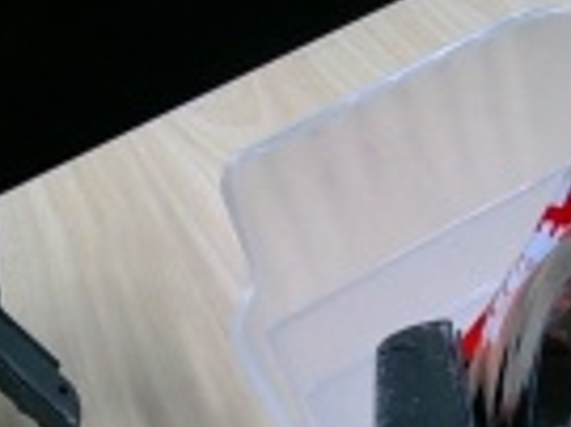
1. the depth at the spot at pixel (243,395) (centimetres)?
32.6
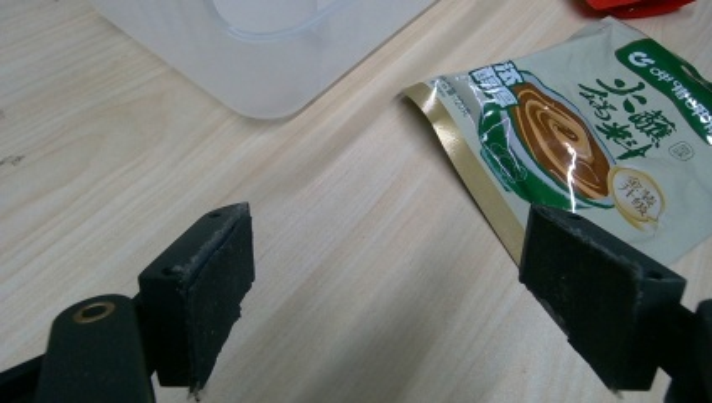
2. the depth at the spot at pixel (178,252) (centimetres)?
7.0
